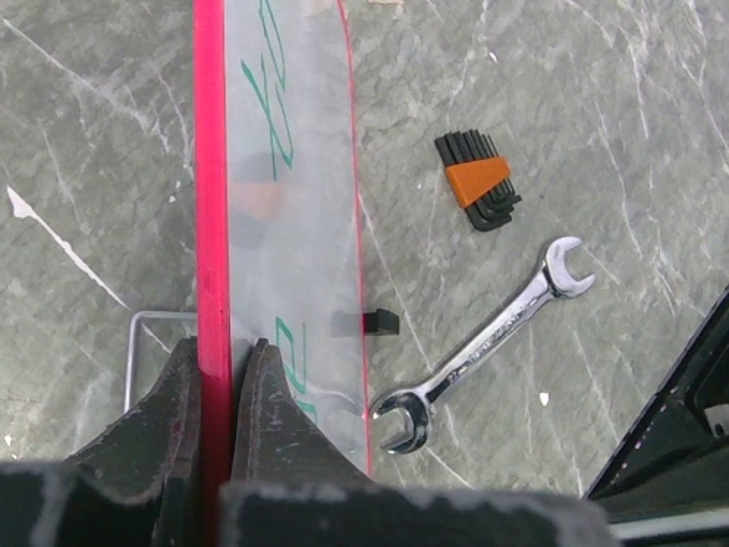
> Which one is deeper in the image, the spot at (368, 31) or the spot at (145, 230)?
the spot at (368, 31)
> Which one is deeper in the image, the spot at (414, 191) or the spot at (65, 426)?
the spot at (414, 191)
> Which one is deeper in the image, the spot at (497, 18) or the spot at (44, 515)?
the spot at (497, 18)
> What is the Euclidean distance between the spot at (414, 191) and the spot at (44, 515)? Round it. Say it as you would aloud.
forty-five centimetres
